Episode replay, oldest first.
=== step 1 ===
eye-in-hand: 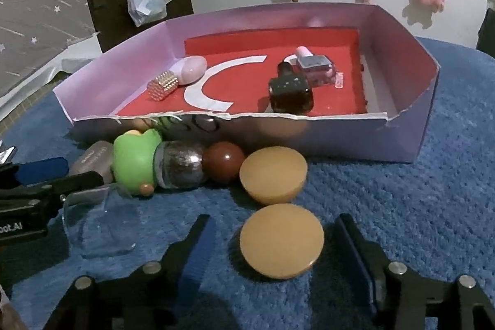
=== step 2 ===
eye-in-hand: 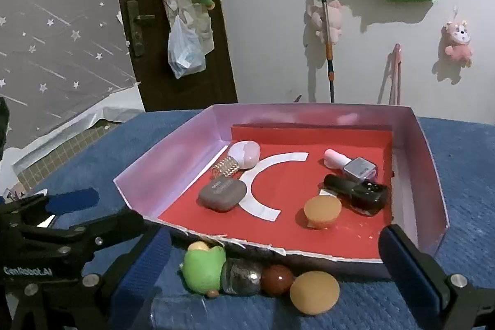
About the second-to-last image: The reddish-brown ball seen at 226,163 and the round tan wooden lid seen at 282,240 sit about 0.06 m from each other.
